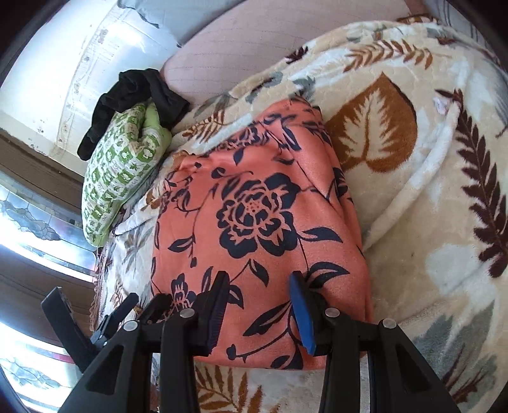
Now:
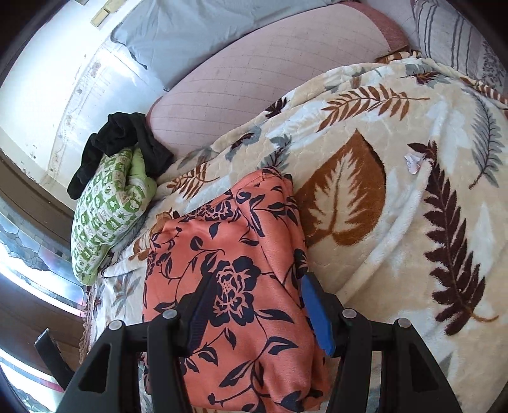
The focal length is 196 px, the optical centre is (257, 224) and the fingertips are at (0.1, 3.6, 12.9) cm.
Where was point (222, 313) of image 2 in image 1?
[244, 240]
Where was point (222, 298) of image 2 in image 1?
[243, 220]
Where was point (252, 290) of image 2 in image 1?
[291, 208]
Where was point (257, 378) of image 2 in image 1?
[295, 321]
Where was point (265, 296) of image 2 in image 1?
[307, 213]
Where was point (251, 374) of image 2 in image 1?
[289, 314]
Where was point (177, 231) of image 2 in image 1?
[196, 167]
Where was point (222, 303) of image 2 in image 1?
[242, 227]
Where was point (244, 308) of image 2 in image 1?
[285, 231]
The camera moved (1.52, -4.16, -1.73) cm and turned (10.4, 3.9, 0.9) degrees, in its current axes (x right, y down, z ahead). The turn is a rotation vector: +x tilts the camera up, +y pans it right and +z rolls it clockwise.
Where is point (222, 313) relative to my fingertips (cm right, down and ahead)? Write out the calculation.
Match in image 1: (244, 240)
Lens distortion: too large to triangulate
Depth: about 16.2 cm
Right of the camera: about -3.1 cm
Down from the camera: about 8.1 cm
Offset = (right, down, depth) - fingertips = (-3.1, 8.1, 16.2) - (0.1, 3.6, 12.9) = (-3.2, 4.5, 3.3) cm
Between the fingers? no
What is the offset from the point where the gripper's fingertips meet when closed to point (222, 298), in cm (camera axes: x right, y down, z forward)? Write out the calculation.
Match in image 1: (243, 220)
Lens distortion: too large to triangulate
Depth: about 17.0 cm
Right of the camera: about -3.2 cm
Down from the camera: about 6.8 cm
Offset = (right, down, depth) - fingertips = (-3.2, 6.8, 17.0) - (0.1, 3.6, 12.9) = (-3.3, 3.2, 4.1) cm
Between the fingers? no
